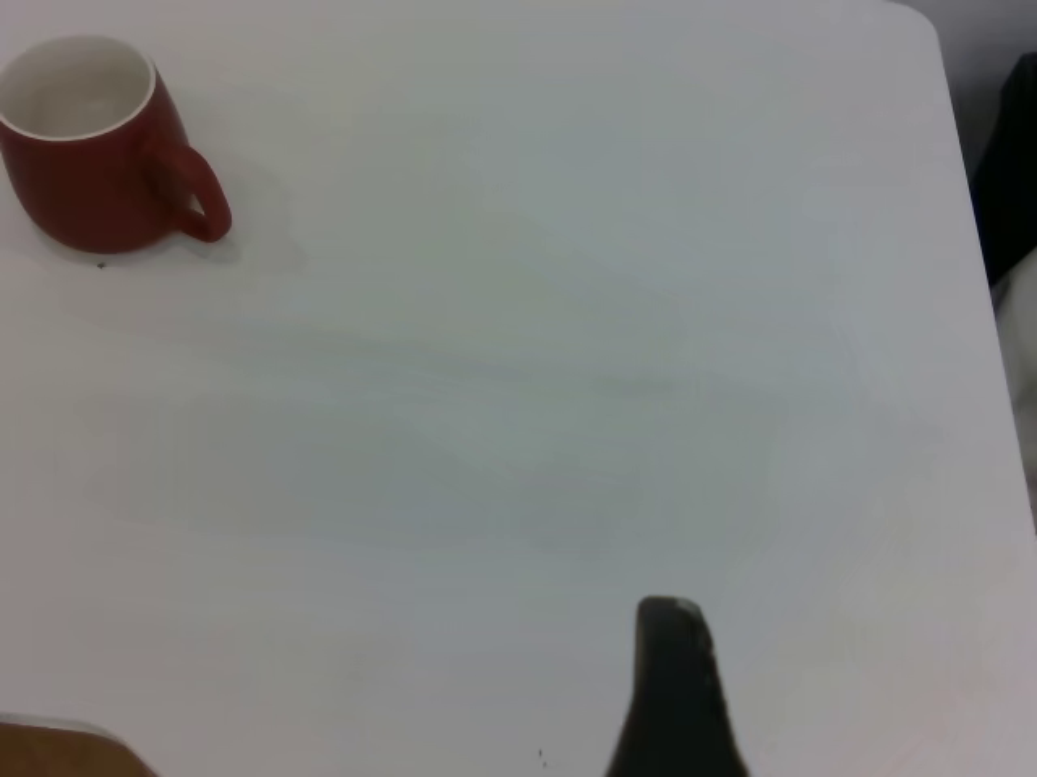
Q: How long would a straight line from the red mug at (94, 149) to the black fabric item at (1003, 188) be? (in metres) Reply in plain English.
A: It comes to 0.634 m.
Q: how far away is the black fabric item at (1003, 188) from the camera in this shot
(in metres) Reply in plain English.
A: Somewhere near 0.751 m.
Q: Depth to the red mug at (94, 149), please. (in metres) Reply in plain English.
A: About 0.488 m from the camera.
